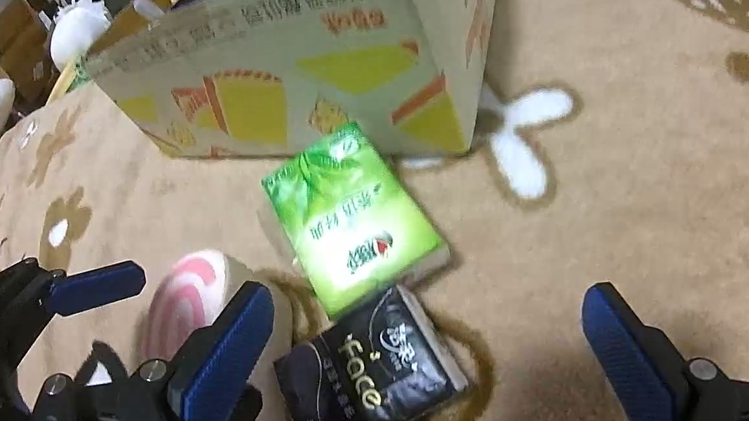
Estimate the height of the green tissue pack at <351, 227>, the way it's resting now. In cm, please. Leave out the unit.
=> 3.9
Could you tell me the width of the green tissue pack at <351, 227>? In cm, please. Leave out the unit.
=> 5.1
